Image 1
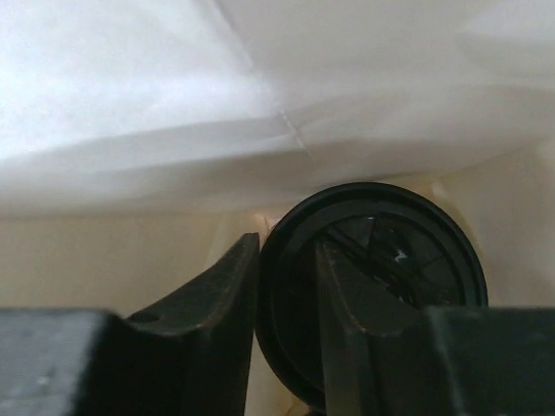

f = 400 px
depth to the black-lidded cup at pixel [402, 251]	0.142 metres
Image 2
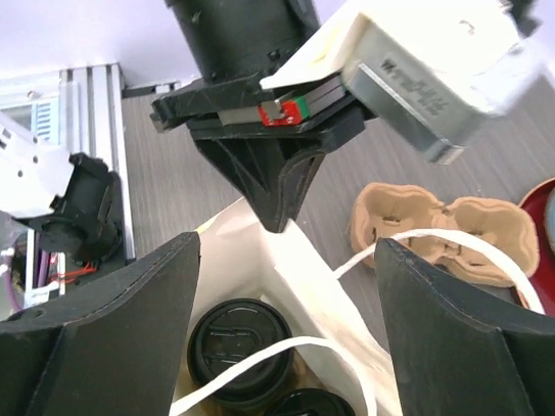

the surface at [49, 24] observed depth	0.567 metres
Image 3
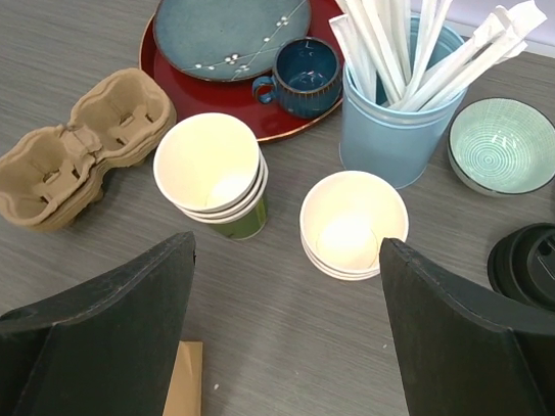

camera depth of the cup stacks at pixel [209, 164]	0.330 metres
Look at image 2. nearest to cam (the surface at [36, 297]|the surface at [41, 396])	the surface at [41, 396]
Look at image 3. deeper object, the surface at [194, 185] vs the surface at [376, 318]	the surface at [376, 318]
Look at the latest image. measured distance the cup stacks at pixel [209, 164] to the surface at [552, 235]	0.323 metres
